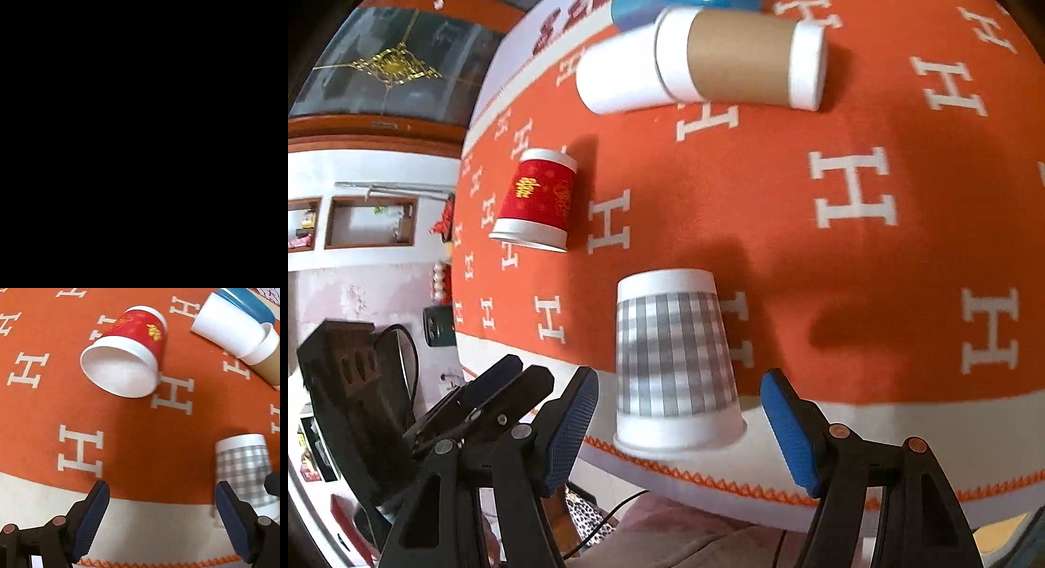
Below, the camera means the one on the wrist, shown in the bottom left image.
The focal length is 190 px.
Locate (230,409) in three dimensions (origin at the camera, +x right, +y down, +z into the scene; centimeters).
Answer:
(11.5, -2.4, 21.9)

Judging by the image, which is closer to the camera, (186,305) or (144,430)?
(144,430)

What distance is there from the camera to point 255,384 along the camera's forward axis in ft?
0.775

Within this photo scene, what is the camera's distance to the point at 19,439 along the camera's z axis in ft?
0.572

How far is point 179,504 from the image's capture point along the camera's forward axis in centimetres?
18.6

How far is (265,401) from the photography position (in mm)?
233

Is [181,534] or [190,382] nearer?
[181,534]

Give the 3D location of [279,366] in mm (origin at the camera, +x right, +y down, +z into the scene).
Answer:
(184, -86, 191)

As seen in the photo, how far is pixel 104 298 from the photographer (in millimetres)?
228

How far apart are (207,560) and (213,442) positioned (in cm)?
14.8

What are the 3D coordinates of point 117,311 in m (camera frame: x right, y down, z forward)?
(-0.036, -0.162, 0.225)

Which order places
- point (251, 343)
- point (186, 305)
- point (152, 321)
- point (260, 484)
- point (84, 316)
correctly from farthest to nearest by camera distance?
1. point (186, 305)
2. point (84, 316)
3. point (251, 343)
4. point (152, 321)
5. point (260, 484)

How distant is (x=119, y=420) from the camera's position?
0.642 ft

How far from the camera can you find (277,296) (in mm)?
339

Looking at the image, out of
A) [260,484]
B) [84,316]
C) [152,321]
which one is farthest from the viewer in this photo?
[84,316]

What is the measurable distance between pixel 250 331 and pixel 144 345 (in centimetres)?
14.7

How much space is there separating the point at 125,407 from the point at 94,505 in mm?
124

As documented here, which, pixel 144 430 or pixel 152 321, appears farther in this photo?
pixel 144 430

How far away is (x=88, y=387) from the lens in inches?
7.78

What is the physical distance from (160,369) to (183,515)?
0.170m

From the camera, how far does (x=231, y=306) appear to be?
183mm

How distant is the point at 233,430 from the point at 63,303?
0.981ft

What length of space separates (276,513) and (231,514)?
0.337ft
